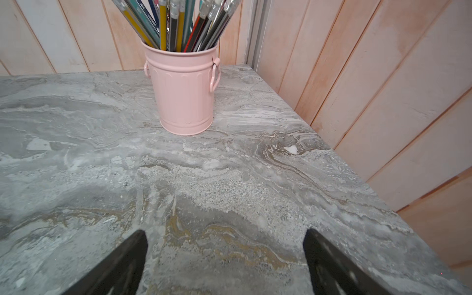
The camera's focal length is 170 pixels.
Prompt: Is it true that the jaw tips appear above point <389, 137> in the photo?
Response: Nope.

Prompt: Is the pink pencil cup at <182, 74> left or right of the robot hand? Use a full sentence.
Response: To reach the pink pencil cup at <182, 74>, the hand has to go left.

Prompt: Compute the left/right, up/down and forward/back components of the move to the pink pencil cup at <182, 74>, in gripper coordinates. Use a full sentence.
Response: In the tool frame, the offset from the fingertips to the pink pencil cup at <182, 74> is 5.3 cm left, 7.1 cm up and 14.3 cm forward.

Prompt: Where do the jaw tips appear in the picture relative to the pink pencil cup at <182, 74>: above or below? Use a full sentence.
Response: In the picture, the jaw tips are below the pink pencil cup at <182, 74>.

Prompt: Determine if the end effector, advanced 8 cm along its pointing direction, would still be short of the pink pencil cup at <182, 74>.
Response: yep

